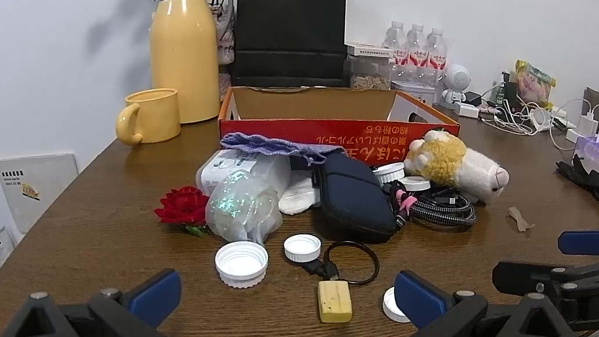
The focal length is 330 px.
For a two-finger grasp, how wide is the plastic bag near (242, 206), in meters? 0.058 m
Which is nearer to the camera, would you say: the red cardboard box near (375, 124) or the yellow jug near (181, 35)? the red cardboard box
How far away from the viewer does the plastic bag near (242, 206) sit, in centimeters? 25.9 cm
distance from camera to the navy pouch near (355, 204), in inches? 11.4 in
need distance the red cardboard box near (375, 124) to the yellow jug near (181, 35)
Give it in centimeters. 38.9 cm
